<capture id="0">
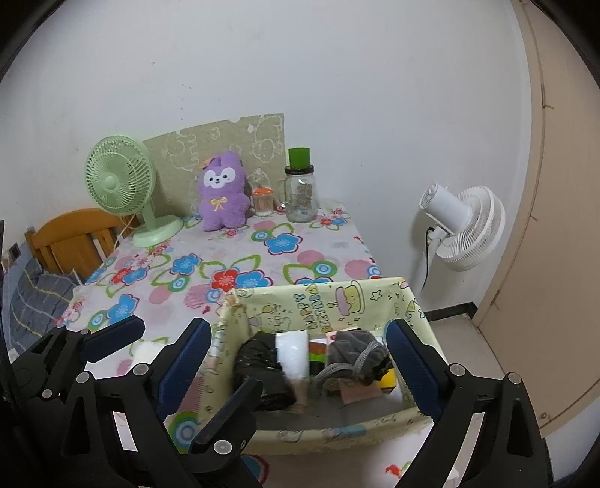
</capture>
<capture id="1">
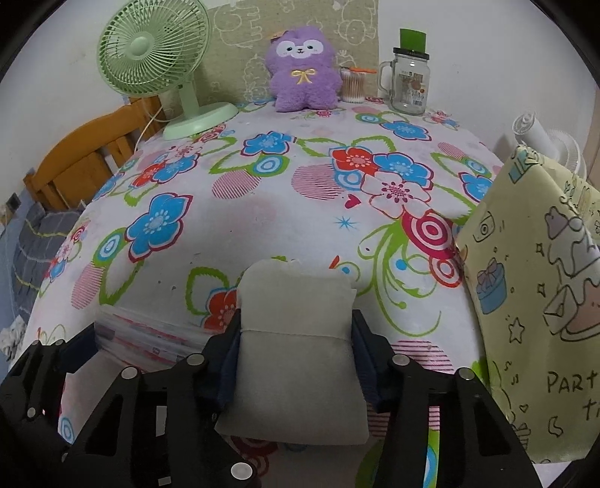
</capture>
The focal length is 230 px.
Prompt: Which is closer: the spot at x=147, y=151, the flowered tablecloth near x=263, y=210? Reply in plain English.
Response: Of the spot at x=147, y=151 and the flowered tablecloth near x=263, y=210, nearest the camera position is the flowered tablecloth near x=263, y=210.

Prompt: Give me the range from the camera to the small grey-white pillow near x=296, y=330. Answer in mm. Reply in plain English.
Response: From the viewpoint of this photo, the small grey-white pillow near x=296, y=330 is 103 mm away.

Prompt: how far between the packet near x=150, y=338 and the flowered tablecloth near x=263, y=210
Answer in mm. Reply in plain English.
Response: From the packet near x=150, y=338 to the flowered tablecloth near x=263, y=210 it is 135 mm.

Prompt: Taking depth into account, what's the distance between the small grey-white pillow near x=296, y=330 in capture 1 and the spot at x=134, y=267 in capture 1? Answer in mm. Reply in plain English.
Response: The distance separating the small grey-white pillow near x=296, y=330 in capture 1 and the spot at x=134, y=267 in capture 1 is roughly 163 mm.

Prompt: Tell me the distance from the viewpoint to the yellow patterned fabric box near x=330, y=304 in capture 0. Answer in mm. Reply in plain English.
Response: The camera is separated from the yellow patterned fabric box near x=330, y=304 in capture 0 by 247 mm.

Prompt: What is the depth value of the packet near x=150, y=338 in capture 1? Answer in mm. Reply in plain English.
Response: The estimated depth of the packet near x=150, y=338 in capture 1 from the camera is 114 mm.

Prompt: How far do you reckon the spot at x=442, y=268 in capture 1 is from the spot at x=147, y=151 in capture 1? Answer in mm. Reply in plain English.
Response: The vector from the spot at x=442, y=268 in capture 1 to the spot at x=147, y=151 in capture 1 has a length of 506 mm.

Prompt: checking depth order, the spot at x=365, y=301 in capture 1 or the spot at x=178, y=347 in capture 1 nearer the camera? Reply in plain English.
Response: From the camera's viewpoint, the closer of the spot at x=365, y=301 in capture 1 and the spot at x=178, y=347 in capture 1 is the spot at x=178, y=347 in capture 1.

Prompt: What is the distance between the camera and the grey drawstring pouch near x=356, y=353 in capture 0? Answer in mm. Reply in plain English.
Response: The camera sees the grey drawstring pouch near x=356, y=353 in capture 0 at a depth of 190 mm.

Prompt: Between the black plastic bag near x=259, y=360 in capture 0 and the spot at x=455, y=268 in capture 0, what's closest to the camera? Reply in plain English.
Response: Looking at the black plastic bag near x=259, y=360 in capture 0 and the spot at x=455, y=268 in capture 0, the camera sits closer to the black plastic bag near x=259, y=360 in capture 0.

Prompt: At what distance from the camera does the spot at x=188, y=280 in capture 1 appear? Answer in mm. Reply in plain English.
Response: The depth of the spot at x=188, y=280 in capture 1 is 156 mm.

